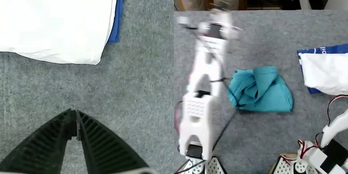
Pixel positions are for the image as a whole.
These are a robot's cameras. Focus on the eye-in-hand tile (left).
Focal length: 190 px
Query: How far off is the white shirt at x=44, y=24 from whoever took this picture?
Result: Somewhere near 22.1 cm.
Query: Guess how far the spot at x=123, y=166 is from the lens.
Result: The depth is 8.5 cm.
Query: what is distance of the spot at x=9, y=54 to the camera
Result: It's 25.6 cm away.
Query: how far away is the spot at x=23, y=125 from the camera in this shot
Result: That's 27.2 cm.
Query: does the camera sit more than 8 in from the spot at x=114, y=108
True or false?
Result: true
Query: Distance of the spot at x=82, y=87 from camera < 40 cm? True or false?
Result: true
